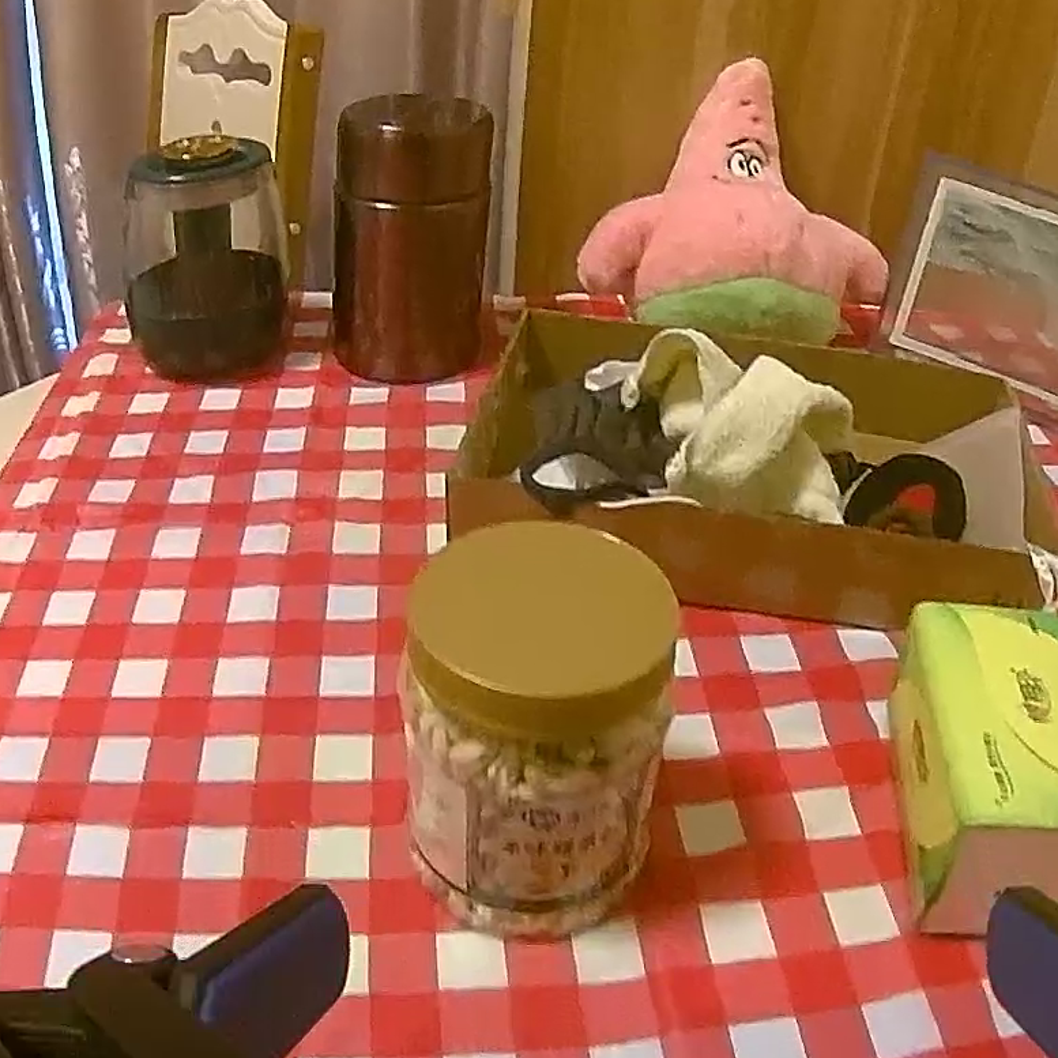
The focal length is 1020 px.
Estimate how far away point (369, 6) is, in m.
1.30
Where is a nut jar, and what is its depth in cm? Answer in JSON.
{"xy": [541, 627], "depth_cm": 33.5}
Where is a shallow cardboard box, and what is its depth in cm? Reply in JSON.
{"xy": [722, 558], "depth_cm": 52.6}
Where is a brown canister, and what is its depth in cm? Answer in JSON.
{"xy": [411, 184], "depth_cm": 60.6}
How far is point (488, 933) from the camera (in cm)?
39.4
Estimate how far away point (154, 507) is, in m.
0.56
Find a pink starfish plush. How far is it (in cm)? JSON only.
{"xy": [722, 251], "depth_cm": 67.3}
